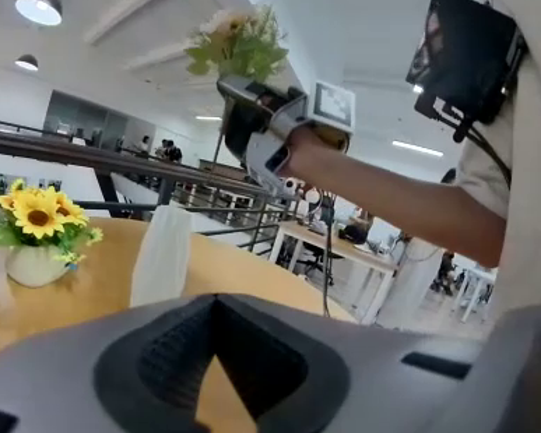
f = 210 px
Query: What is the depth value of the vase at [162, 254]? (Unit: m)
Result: 0.23
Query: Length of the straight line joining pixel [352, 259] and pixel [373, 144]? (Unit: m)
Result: 5.01
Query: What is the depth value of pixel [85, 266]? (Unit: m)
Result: 0.33
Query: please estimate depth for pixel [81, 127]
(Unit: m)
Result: 3.70
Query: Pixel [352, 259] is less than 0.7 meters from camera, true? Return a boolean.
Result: False
